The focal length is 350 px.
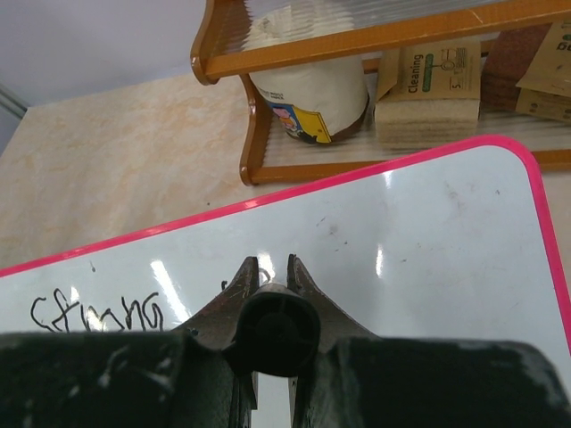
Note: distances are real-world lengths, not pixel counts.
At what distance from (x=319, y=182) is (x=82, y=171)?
56.3cm

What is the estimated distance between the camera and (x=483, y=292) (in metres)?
0.179

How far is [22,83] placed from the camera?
748 mm

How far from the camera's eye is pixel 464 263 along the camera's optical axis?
18.1cm

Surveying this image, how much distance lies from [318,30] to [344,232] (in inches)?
8.94

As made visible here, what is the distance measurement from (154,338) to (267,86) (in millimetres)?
363

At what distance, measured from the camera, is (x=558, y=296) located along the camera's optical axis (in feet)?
0.562

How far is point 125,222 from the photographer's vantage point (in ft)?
1.696

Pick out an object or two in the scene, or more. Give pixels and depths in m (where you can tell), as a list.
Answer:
- black pen (280, 333)
- whiteboard (427, 233): 0.186 m

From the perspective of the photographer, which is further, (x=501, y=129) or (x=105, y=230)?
(x=105, y=230)

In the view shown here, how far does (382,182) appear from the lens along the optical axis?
0.190 meters

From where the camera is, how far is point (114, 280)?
0.765 ft

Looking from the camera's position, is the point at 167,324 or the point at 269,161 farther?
the point at 269,161

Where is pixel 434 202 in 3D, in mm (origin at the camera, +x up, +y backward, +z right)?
(8, -185, 79)

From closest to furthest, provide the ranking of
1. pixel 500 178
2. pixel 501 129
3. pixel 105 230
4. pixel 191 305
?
1. pixel 500 178
2. pixel 191 305
3. pixel 501 129
4. pixel 105 230

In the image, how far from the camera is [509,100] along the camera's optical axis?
0.355 m

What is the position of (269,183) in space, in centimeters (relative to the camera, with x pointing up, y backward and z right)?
(4.4, -45.7, -2.0)

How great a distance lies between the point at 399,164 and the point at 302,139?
0.262 meters
